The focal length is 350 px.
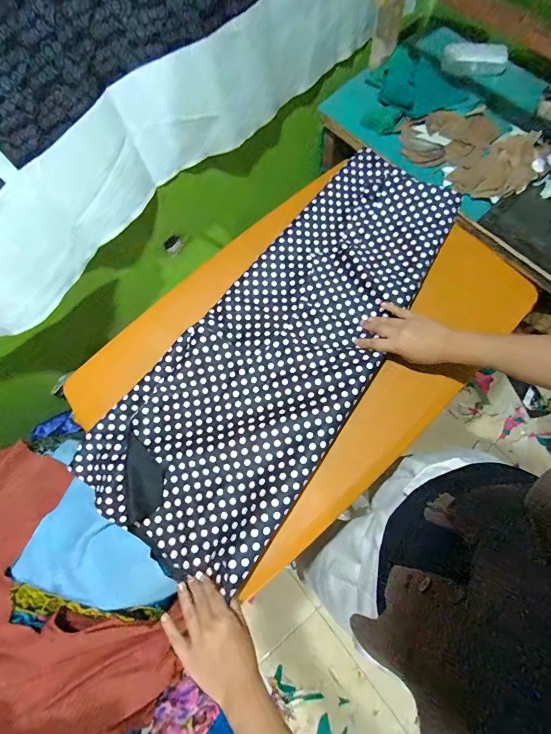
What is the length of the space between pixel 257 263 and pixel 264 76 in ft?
1.62

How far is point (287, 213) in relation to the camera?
29.36 inches

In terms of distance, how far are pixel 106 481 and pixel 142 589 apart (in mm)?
283

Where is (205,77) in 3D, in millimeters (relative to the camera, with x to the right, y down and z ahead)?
(-140, -573, 709)

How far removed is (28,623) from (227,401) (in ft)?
1.83

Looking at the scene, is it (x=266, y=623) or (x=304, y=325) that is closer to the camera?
(x=304, y=325)

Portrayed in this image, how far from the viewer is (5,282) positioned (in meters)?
0.70

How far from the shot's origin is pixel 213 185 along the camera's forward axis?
98.9 centimetres

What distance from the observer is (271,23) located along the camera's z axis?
2.458ft

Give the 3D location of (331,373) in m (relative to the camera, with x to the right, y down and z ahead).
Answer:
(0.089, 0.012, 0.569)

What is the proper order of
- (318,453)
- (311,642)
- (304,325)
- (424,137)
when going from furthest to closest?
(311,642), (424,137), (304,325), (318,453)

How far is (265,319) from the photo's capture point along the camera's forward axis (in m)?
0.62

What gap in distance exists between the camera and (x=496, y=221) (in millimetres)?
767

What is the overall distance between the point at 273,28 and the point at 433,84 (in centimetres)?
41.0

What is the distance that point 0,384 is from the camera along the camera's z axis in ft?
3.36

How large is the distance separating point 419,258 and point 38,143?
0.67 m

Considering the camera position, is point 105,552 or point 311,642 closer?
point 105,552

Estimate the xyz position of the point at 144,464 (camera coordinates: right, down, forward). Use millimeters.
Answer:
(-204, 153, 550)

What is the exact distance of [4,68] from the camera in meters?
0.50

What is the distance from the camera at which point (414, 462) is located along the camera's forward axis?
1.865ft

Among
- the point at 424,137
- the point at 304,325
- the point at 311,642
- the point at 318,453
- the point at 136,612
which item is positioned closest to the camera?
the point at 318,453

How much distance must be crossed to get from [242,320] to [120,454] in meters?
0.29

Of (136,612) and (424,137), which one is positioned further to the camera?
(424,137)
